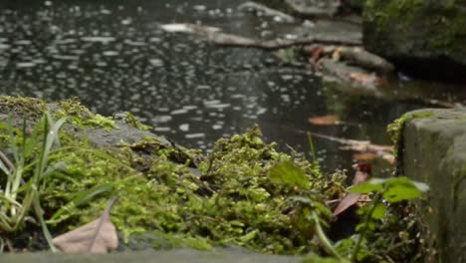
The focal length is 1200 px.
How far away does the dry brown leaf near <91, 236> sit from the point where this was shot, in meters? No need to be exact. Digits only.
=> 1.1
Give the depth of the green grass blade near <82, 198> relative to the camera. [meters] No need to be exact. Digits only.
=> 1.2
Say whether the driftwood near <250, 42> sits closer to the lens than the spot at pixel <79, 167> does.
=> no
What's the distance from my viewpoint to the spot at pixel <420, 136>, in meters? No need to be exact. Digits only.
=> 1.3
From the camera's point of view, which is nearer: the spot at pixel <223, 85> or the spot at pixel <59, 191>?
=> spot at pixel <59, 191>
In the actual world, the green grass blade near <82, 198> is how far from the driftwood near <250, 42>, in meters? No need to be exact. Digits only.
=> 3.2
